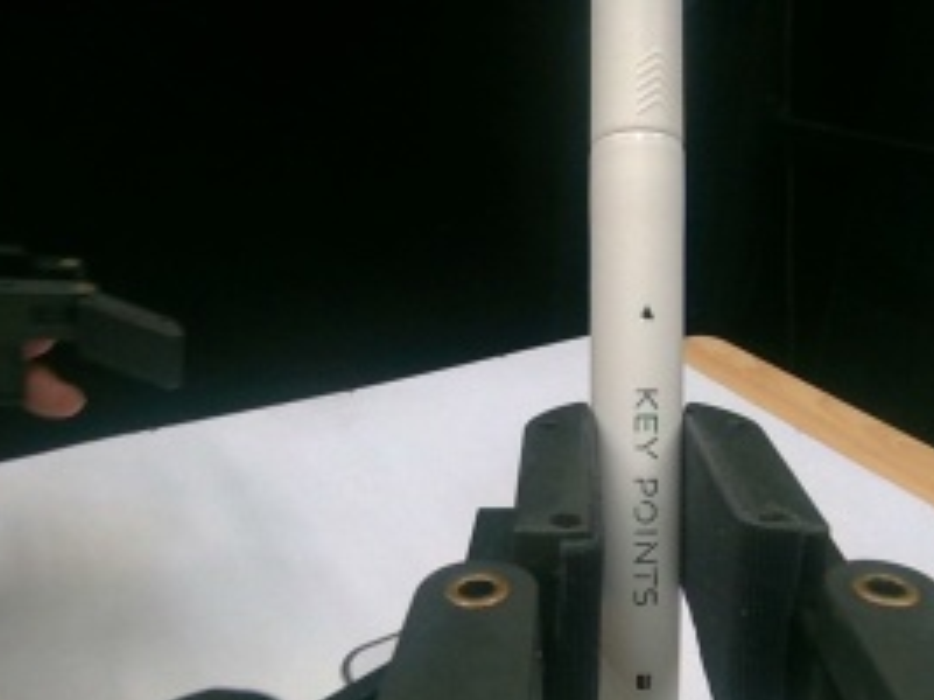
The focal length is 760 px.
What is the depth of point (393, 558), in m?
0.390
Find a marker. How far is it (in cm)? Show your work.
Pixel: (634, 166)
Edges: (595, 419), (679, 420)
Size in pixels = √((679 - 595)² + (420 - 419)²) = 84 px
True size ≈ 1.1 cm
Depth = focal length × true size / size in pixels = 760 × 1.1 / 84 = 10.0 cm
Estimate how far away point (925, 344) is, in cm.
161.6
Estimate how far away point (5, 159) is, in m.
0.608
